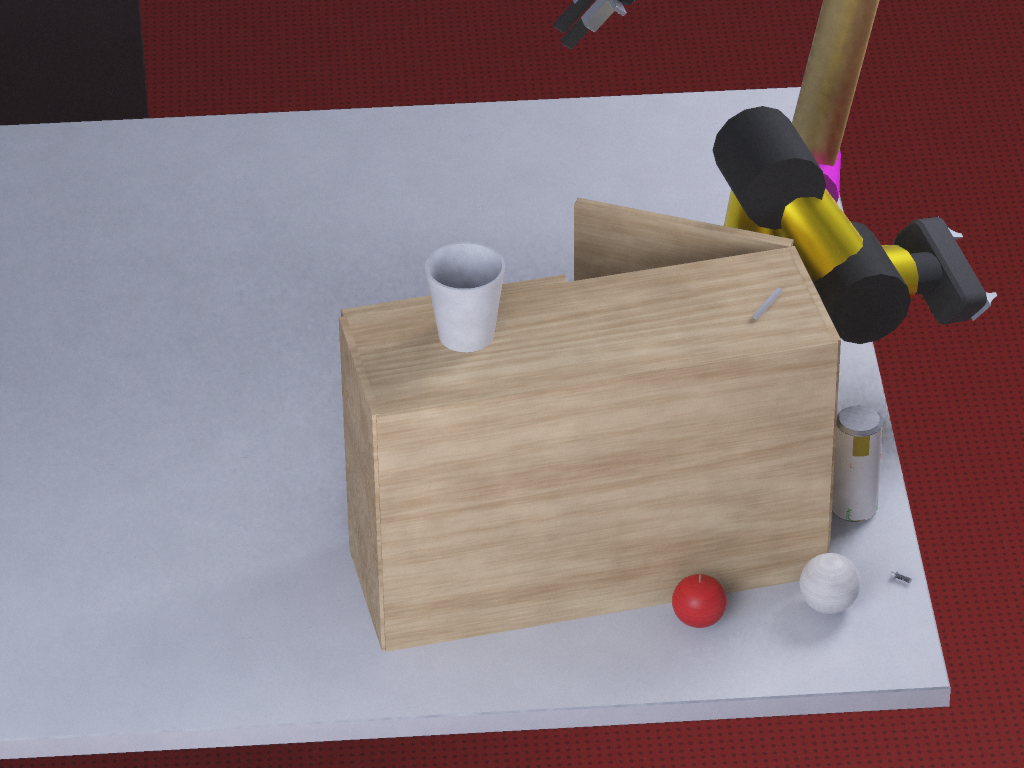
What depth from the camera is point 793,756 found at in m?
5.57

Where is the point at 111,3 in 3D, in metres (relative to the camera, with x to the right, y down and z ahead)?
(-0.627, -0.596, 6.307)

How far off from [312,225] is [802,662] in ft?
3.20

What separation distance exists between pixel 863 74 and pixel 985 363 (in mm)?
798

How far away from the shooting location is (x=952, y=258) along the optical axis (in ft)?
15.13

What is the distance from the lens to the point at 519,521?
14.165 ft

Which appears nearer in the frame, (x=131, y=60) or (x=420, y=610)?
(x=420, y=610)

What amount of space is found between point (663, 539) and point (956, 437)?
179.6 centimetres

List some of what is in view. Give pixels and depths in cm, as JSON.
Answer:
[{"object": "ball", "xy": [830, 583], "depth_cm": 438.5}, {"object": "cup", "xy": [465, 293], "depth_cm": 419.7}]

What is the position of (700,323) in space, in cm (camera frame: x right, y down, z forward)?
(20.1, -6.5, 429.6)

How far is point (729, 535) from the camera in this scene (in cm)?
440.4

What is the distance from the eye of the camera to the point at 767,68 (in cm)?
687.0

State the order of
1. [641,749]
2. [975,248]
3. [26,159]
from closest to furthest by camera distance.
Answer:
[26,159] < [641,749] < [975,248]

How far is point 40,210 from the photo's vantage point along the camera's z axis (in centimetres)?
502.1

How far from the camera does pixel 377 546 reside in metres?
4.30

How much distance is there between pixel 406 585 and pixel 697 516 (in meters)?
0.33

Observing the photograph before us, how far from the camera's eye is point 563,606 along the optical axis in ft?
14.47

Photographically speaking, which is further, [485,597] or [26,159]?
[26,159]
